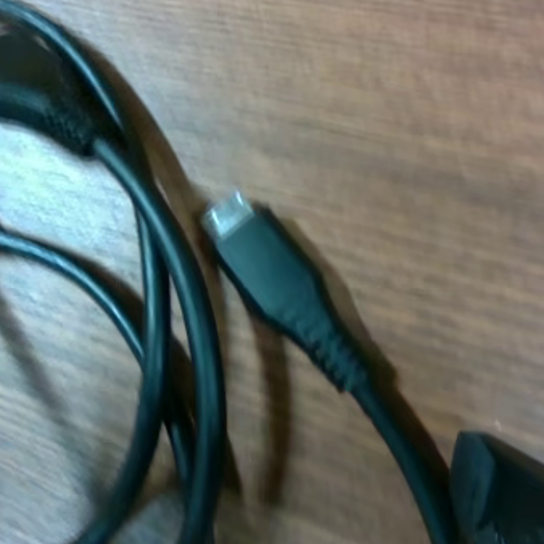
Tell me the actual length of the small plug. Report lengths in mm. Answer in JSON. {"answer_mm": 46}
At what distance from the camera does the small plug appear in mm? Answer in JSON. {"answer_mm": 104}
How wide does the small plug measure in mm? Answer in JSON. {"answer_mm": 15}
